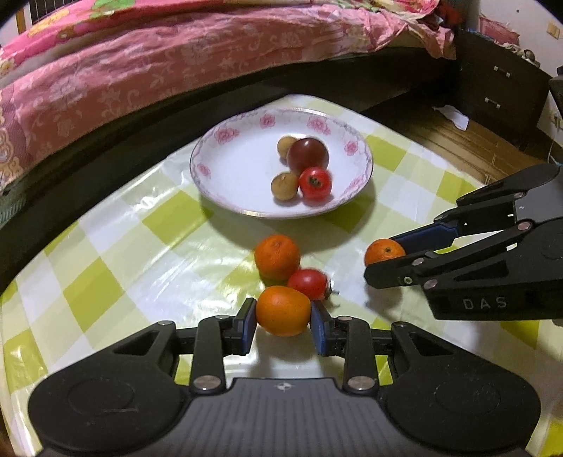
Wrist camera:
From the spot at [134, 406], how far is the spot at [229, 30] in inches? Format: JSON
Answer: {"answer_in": 15.2}
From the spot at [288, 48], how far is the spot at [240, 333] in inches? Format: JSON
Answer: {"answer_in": 16.2}
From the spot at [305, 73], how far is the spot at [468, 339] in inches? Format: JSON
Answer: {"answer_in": 17.2}
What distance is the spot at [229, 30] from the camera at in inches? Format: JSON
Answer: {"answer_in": 10.1}
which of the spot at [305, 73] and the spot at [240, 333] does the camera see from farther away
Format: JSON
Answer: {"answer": "spot at [305, 73]"}
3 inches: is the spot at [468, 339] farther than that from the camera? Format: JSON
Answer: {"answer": true}
